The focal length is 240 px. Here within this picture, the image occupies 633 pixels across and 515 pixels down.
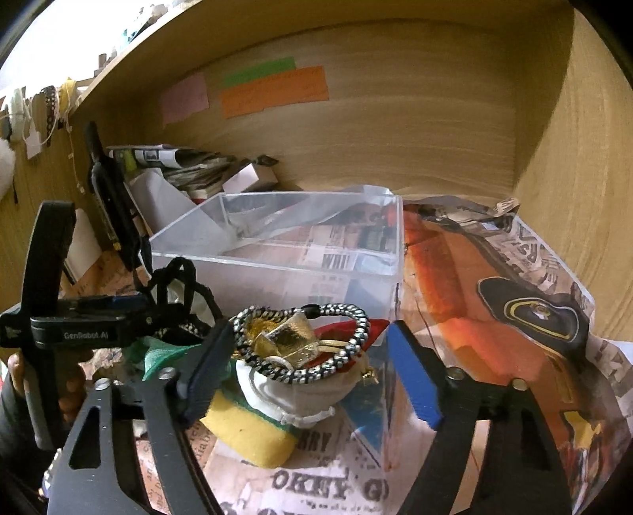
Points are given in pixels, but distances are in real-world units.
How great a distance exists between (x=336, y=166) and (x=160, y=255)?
1.022 feet

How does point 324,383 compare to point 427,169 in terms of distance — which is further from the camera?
point 427,169

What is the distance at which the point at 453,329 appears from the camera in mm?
178

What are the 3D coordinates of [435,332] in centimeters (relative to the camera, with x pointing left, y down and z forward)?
(-10.5, 6.0, 18.1)

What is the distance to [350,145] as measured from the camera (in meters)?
0.37

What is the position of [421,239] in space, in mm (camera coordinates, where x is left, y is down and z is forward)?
(-151, -31, 310)

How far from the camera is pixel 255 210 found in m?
0.34

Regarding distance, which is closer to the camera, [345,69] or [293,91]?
[345,69]

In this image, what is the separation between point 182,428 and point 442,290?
0.801ft

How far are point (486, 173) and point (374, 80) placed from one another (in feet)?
0.77

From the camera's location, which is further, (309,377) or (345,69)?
(345,69)

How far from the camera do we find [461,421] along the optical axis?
0.155 ft

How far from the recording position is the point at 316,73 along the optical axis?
308 millimetres

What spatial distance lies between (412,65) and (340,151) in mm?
196

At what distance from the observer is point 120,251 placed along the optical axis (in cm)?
33.9

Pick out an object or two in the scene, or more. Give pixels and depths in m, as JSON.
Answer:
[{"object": "yellow sponge", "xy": [253, 436], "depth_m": 0.099}, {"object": "bag", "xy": [178, 293], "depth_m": 0.172}, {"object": "shelf floor", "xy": [495, 317], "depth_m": 0.178}, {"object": "white pouch", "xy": [301, 388], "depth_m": 0.105}]

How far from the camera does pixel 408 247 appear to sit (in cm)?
29.8

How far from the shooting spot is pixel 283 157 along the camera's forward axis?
1.353 feet
